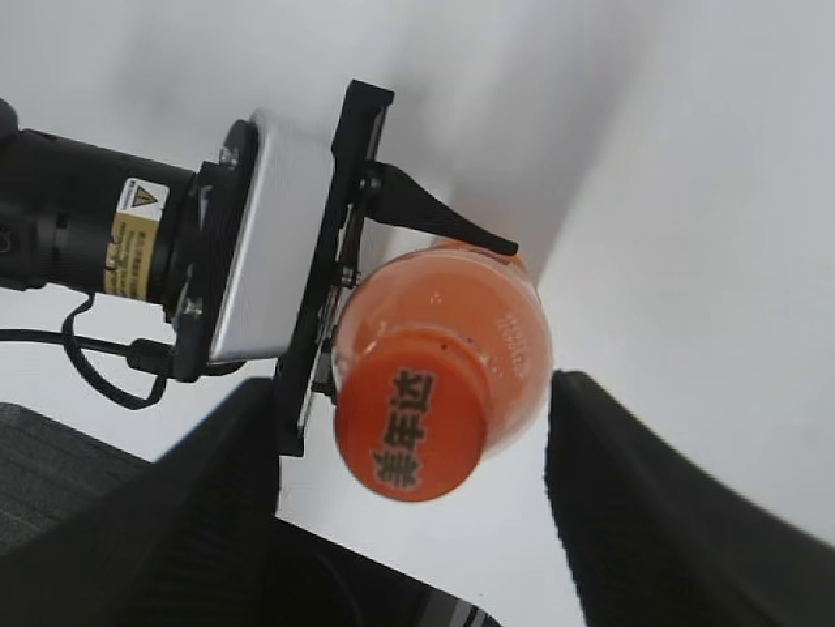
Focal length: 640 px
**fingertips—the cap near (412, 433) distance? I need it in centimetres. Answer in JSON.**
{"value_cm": 0.3}

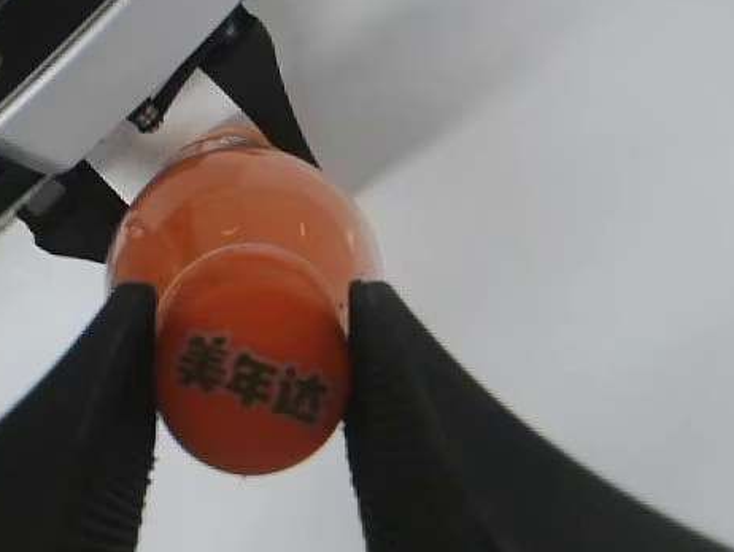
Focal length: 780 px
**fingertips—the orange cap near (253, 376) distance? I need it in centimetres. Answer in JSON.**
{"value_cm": 1.0}

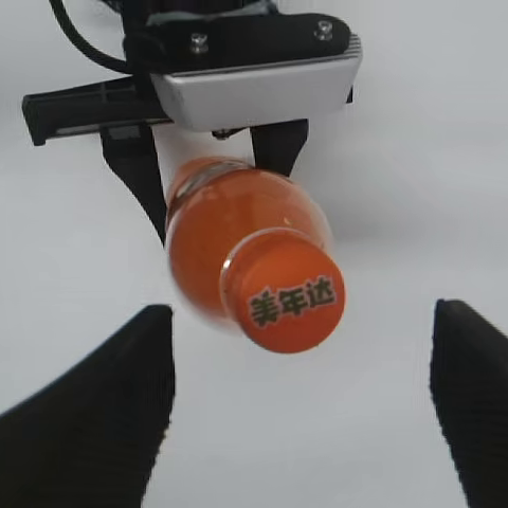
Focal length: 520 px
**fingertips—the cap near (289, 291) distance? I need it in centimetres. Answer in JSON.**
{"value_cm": 1.5}

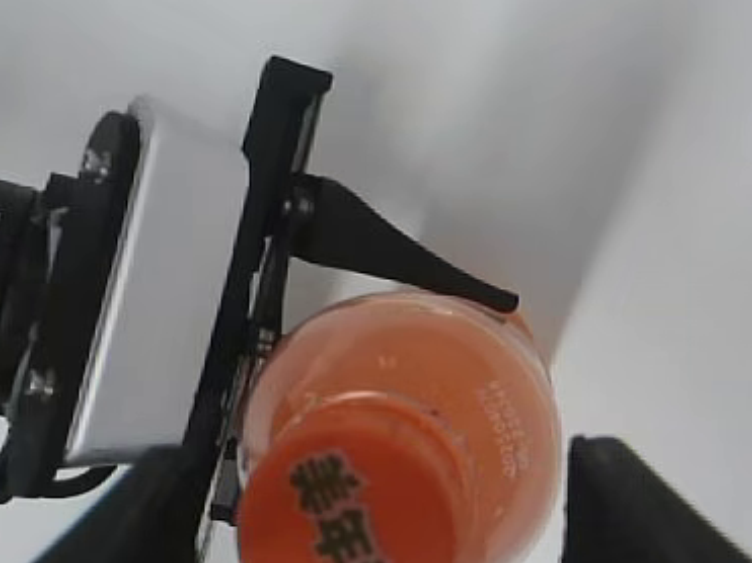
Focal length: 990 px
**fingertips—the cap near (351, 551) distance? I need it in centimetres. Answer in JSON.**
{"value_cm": 0.7}

